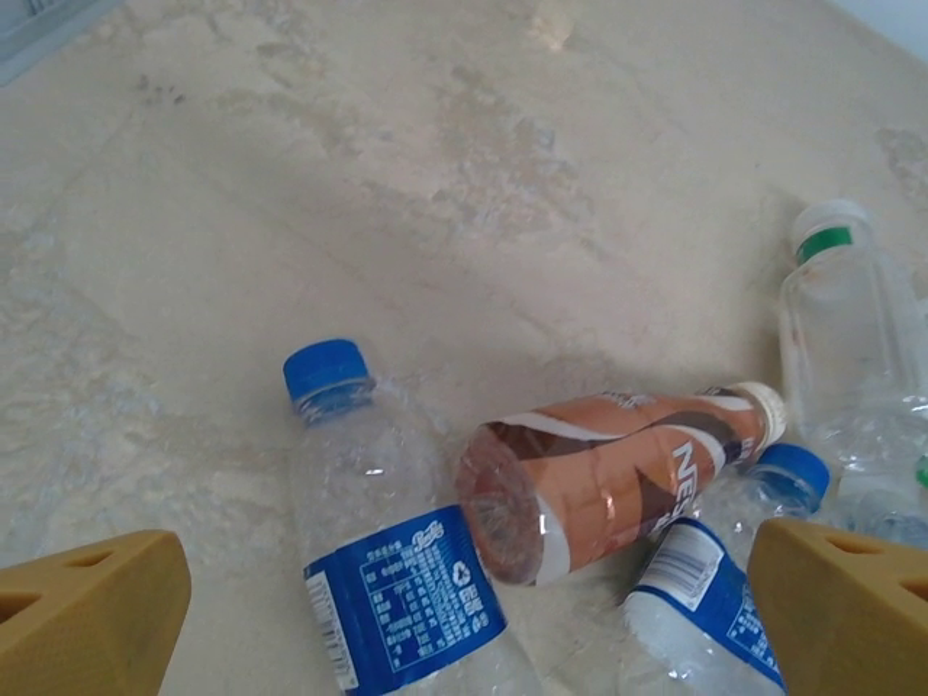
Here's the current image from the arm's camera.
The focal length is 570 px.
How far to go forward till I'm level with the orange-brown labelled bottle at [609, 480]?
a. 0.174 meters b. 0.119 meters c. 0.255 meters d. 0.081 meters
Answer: d
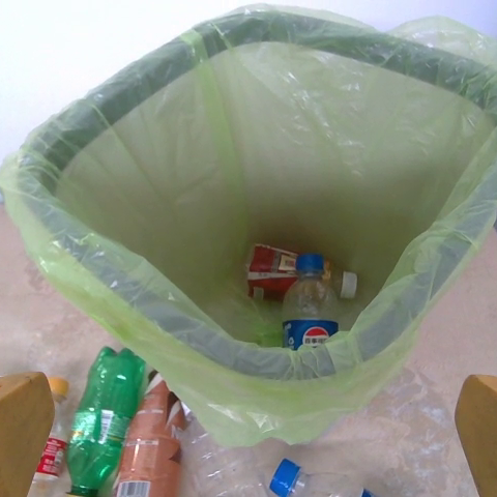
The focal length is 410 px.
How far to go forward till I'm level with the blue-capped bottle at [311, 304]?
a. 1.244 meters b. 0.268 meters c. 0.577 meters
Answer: b
